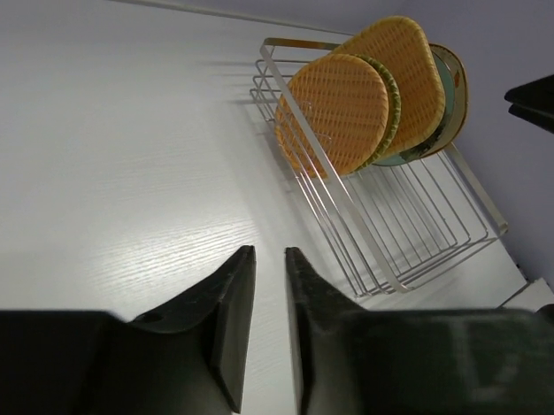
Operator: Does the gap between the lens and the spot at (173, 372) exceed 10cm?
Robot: no
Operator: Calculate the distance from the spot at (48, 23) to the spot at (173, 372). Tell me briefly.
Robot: Best guess: 58.3cm.
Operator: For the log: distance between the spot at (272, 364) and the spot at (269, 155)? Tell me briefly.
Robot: I'd say 30.2cm.
